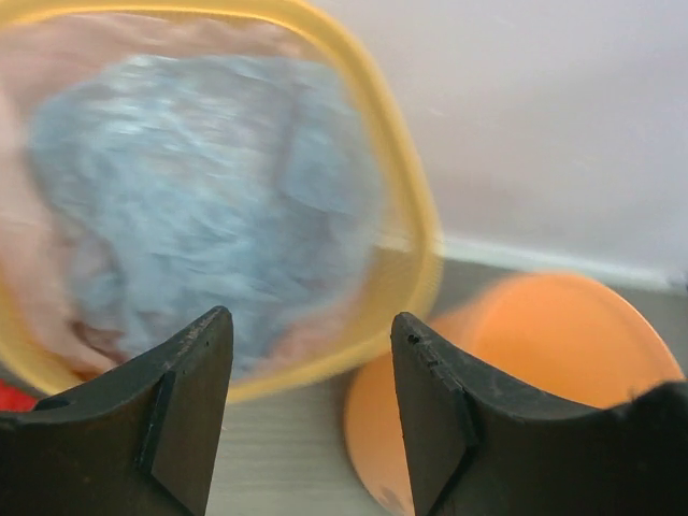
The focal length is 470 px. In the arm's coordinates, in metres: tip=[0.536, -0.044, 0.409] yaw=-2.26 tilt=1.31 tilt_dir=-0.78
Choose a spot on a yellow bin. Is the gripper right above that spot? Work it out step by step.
Yellow bin: at (402, 284)
Where the gripper would land: (195, 422)
Offset right in the image ≈ 0.095 m
Offset up in the image ≈ 0.061 m
Image right, in the arm's axes = (cos(yaw), sin(yaw)) = (cos(-2.26), sin(-2.26)) = (-0.636, -0.772)
Image up, in the arm's axes = (-sin(yaw), cos(yaw)) = (0.772, -0.636)
Move = offset right × image right + offset up × image up = 0.095 × (-0.636, -0.772) + 0.061 × (0.772, -0.636) = (-0.013, -0.112) m
Goal = tip + move = (0.536, -0.044) + (-0.013, -0.112) = (0.523, -0.156) m
Length of the move = √((-0.013)² + (-0.112)²) = 0.113 m
Lined up (within 0.02 m)? 0.113 ≥ 0.02, so no
